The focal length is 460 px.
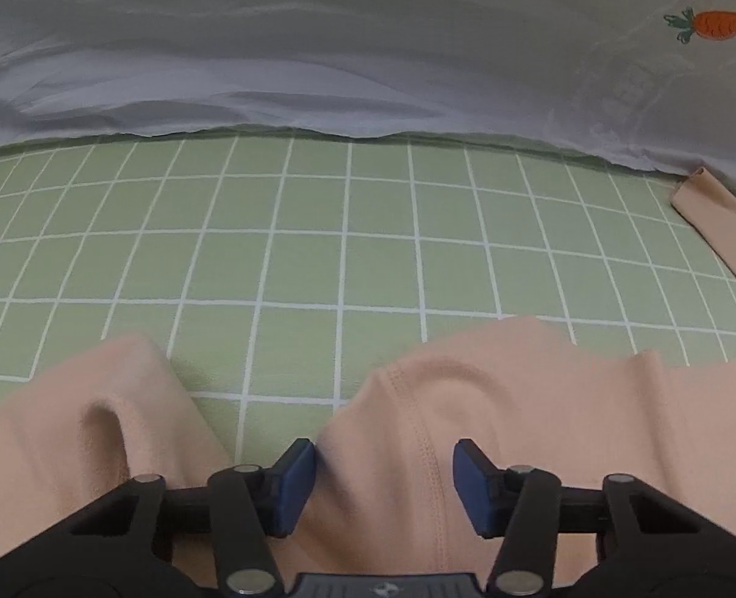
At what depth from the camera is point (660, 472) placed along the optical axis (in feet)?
0.55

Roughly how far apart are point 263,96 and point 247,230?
4.44 inches

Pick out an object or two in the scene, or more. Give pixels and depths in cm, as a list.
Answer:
- large white pillow (386,33): 26.1 cm
- green grid sheet (325,241): 23.6 cm

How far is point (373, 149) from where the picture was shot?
28.6cm

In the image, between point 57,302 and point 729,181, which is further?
point 729,181

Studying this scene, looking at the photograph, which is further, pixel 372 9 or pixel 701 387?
pixel 372 9

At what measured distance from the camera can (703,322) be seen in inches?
8.94

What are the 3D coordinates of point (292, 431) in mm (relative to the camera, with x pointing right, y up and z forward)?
(-30, -52, 175)

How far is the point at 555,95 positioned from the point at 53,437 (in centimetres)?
35.9

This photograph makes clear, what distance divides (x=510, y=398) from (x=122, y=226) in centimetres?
22.6

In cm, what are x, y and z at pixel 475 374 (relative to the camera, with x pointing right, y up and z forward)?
(4.4, -3.1, 18.2)

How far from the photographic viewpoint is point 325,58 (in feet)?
0.91

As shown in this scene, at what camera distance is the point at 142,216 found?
0.789 feet

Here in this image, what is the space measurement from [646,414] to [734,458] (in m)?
0.07

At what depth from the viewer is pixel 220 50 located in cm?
27.1

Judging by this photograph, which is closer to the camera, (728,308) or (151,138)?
(728,308)

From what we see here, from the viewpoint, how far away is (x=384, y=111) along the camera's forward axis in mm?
293

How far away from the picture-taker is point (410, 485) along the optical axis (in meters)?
0.15
